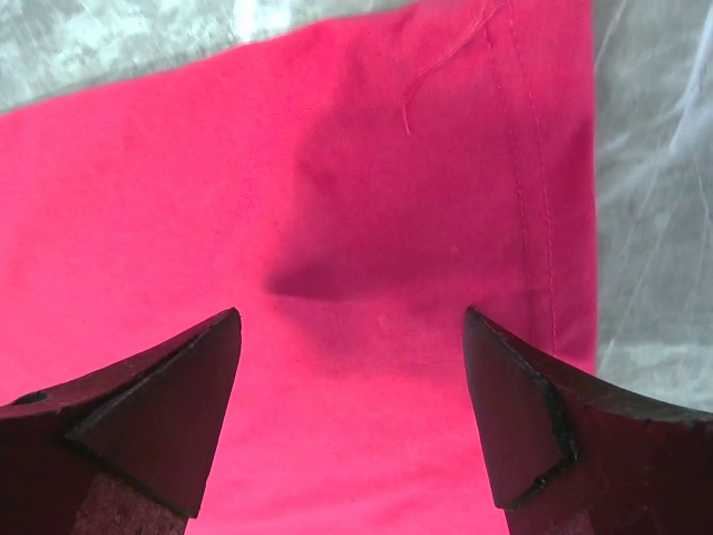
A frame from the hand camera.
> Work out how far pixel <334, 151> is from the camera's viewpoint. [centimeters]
Around 13.2 cm.
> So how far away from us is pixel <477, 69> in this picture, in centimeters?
About 11.3 cm.
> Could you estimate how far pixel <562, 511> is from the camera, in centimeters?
Roughly 7.4 cm from the viewpoint.
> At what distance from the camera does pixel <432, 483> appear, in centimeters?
The camera is 19.1 cm from pixel <432, 483>.
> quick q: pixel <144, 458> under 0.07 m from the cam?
No
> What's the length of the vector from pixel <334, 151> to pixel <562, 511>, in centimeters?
About 10.5 cm apart.
